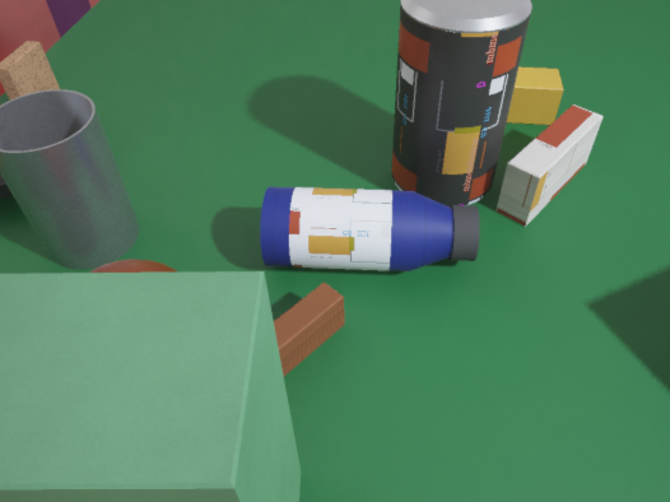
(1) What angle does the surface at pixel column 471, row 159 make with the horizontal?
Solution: 90°
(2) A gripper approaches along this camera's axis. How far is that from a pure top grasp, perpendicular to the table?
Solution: 43°
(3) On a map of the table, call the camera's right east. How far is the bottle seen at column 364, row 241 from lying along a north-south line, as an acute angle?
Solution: 84°
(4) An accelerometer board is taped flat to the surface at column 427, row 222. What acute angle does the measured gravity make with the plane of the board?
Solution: 54°
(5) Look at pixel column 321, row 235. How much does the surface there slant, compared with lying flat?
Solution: 54°
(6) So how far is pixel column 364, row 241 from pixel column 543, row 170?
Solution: 112 millimeters
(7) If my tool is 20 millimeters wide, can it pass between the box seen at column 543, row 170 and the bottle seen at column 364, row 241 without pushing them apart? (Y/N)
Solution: Y
